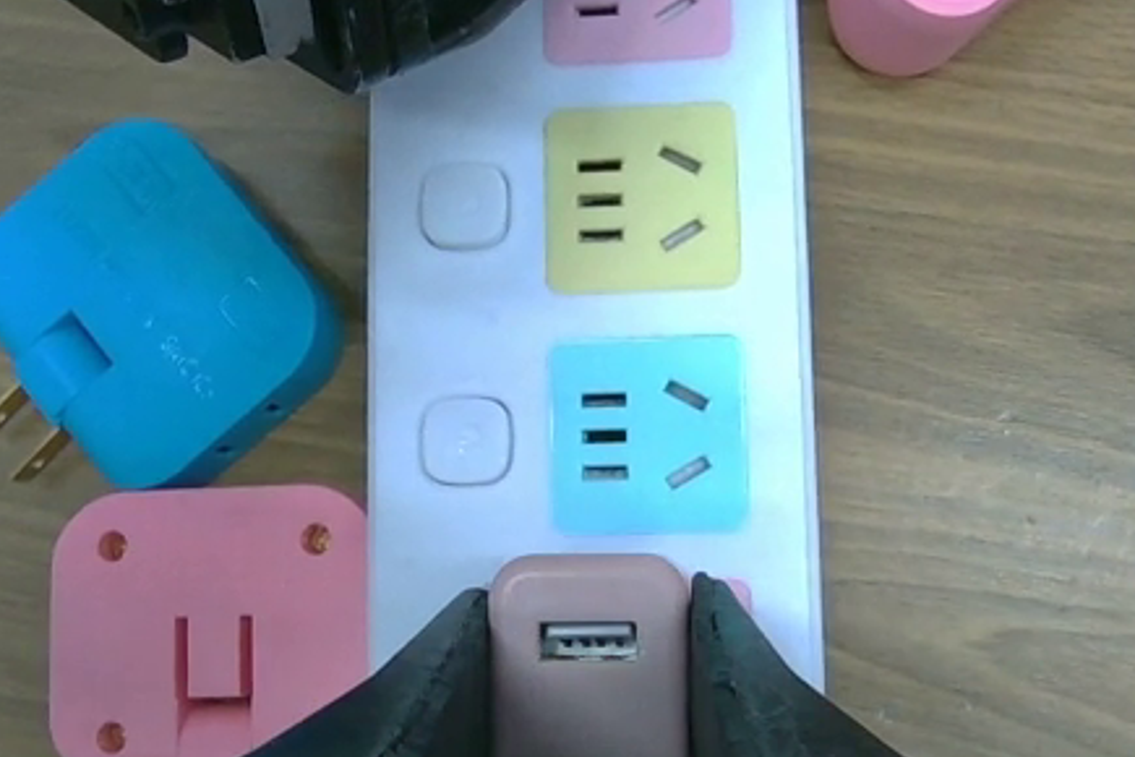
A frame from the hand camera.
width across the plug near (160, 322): 55 millimetres
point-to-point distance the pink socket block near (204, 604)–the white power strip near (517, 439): 65 millimetres
